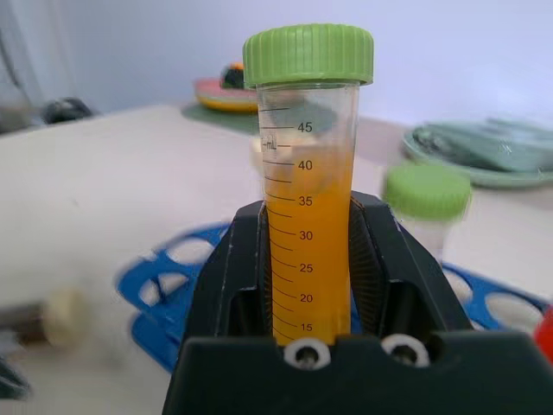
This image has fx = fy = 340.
Can you estimate how wide the green cap at 302,52 actually is?

11 millimetres

Can you estimate how long the green cap at 302,52 is?
A: 105 millimetres
B: 31 millimetres
C: 57 millimetres

B

What's the camera depth reading for the green cap at 302,52?
A: 73 millimetres
B: 148 millimetres
C: 298 millimetres
D: 36 millimetres

A

